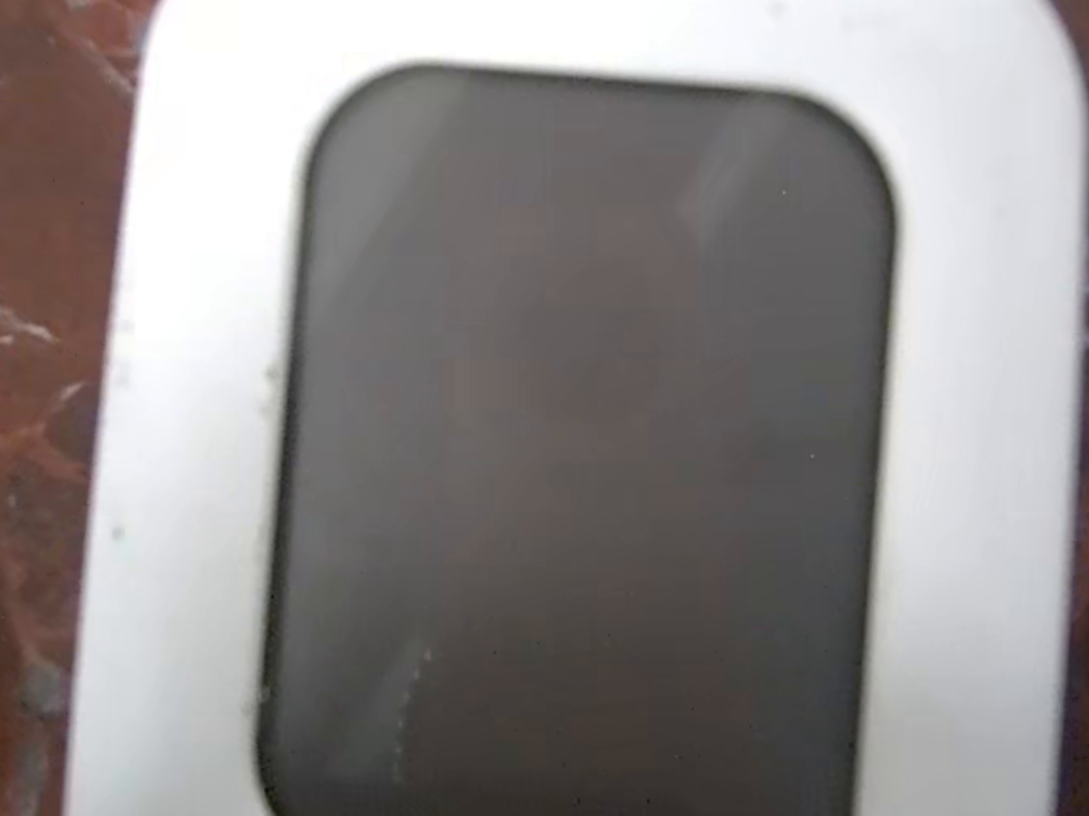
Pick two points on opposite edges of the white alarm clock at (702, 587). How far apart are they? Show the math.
Real span ~ 6.8 cm
Endpoints: (88, 552), (1063, 609)
Span in pixels = sqrt((1063 - 88)**2 + (609 - 552)**2) = 977 px
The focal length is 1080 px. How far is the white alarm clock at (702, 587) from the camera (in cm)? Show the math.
Distance from the camera = focal length * real span / span in pixels = 1080 * 6.8 / 977 = 7.5 cm
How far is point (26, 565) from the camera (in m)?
0.12
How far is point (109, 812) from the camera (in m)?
0.07
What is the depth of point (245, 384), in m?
0.08
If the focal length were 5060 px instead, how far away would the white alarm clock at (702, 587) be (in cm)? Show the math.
Distance from the camera = focal length * real span / span in pixels = 5060 * 6.8 / 977 = 35.2 cm
